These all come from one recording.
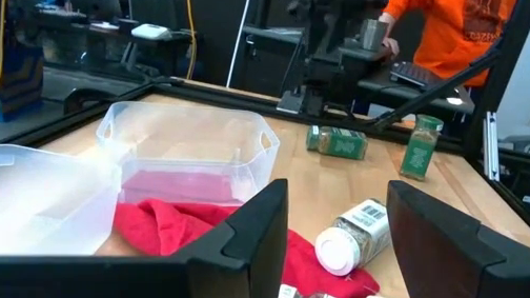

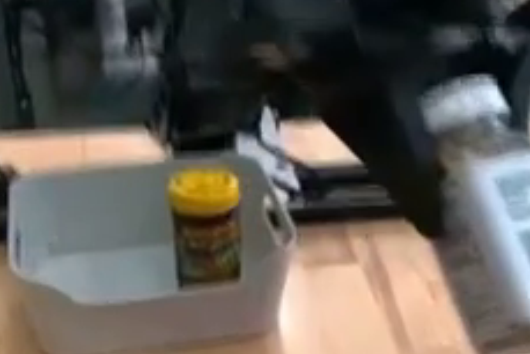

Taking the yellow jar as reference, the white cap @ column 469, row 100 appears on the right side in the photo.
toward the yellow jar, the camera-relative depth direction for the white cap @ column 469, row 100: farther
